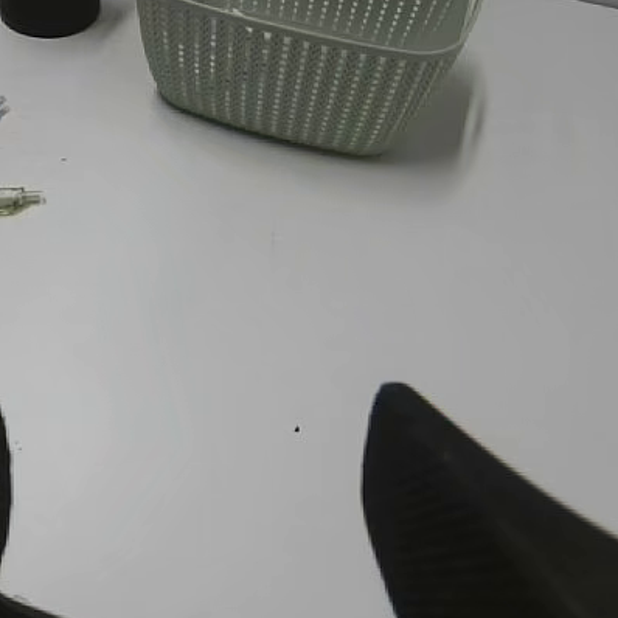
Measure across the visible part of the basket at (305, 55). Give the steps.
Real size ≈ 19.0 cm
Opposite edges: (145, 51), (460, 51)
Size in the image = 460 - 145 = 315 px
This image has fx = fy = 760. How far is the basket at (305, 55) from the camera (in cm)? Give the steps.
Depth = focal length × real size / size in the image = 760 × 19.0 / 315 = 45.8 cm
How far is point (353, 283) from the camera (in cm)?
42.9
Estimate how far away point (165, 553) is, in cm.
33.2
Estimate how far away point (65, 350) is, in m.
0.393
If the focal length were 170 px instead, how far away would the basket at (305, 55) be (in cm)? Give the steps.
Depth = focal length × real size / size in the image = 170 × 19.0 / 315 = 10.3 cm
